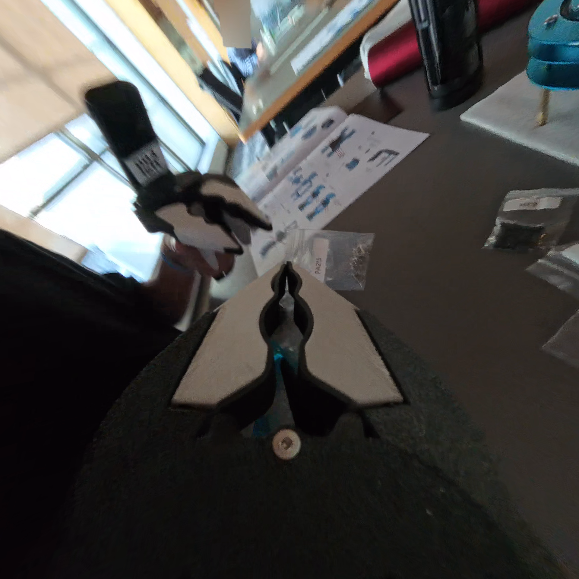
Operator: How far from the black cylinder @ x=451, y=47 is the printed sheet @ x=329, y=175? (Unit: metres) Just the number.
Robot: 0.187
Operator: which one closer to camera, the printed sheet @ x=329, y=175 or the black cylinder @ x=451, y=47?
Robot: black cylinder
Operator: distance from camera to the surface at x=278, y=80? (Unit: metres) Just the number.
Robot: 1.048
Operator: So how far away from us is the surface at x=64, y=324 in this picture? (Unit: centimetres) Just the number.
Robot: 28.0
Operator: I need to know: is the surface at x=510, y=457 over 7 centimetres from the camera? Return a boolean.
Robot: True
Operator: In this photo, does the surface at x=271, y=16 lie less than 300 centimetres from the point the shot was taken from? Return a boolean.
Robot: False
